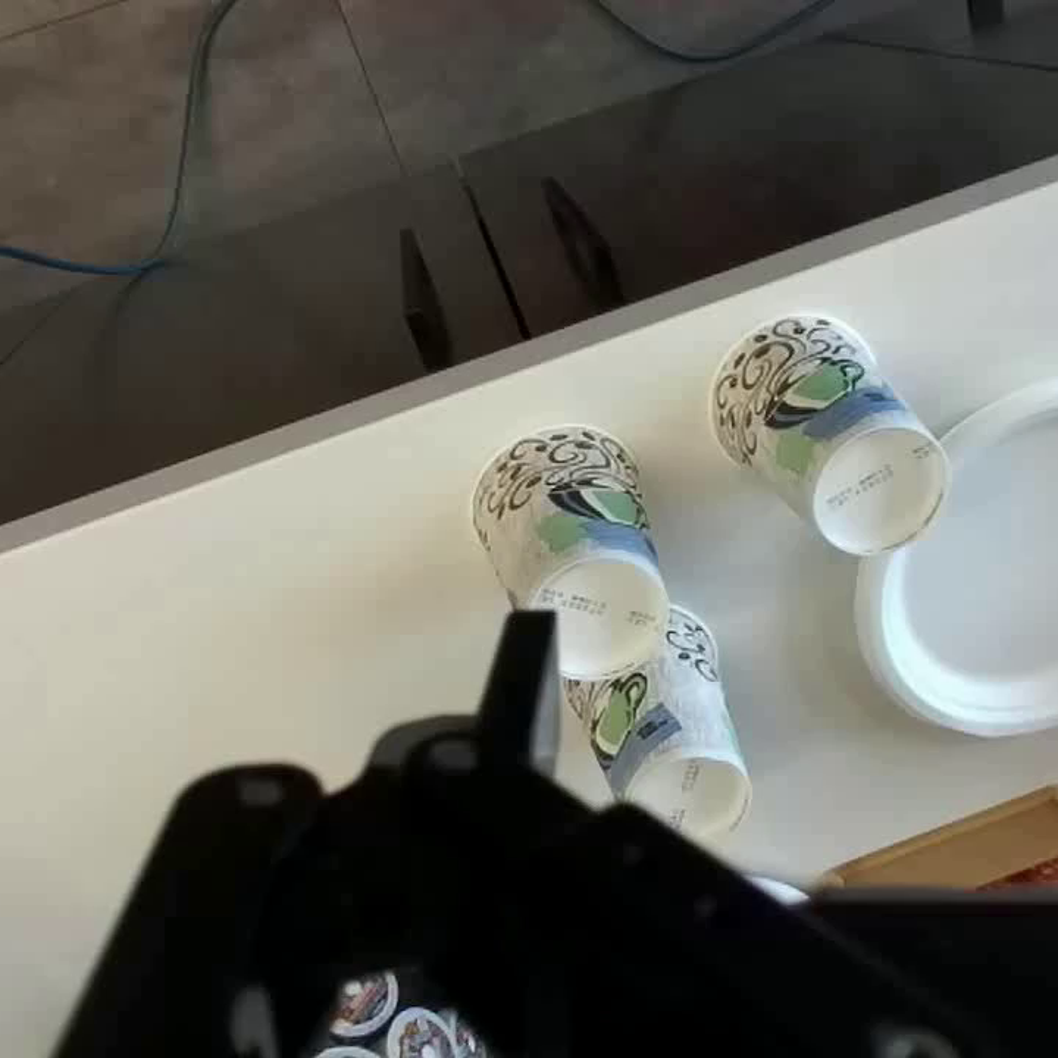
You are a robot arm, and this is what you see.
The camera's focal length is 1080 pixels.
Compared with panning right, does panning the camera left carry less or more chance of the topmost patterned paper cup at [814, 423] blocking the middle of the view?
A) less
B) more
A) less

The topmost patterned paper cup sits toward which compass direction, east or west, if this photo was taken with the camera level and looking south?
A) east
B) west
B) west

